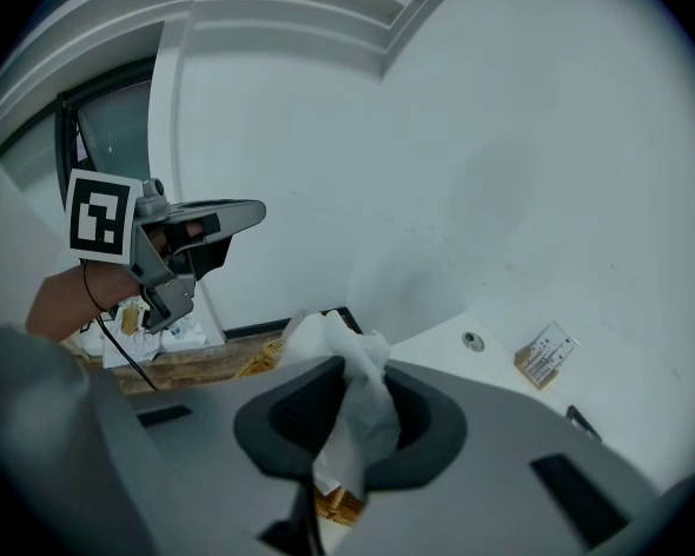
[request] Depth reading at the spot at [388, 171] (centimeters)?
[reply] Roughly 69.0 centimetres.
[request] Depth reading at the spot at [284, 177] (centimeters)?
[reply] Roughly 71.9 centimetres.
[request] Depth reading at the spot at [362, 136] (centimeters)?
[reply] Roughly 70.1 centimetres.
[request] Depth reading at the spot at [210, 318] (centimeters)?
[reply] Roughly 101.3 centimetres.
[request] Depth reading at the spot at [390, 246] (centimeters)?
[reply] Roughly 78.2 centimetres.
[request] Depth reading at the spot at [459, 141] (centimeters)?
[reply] Roughly 37.5 centimetres.
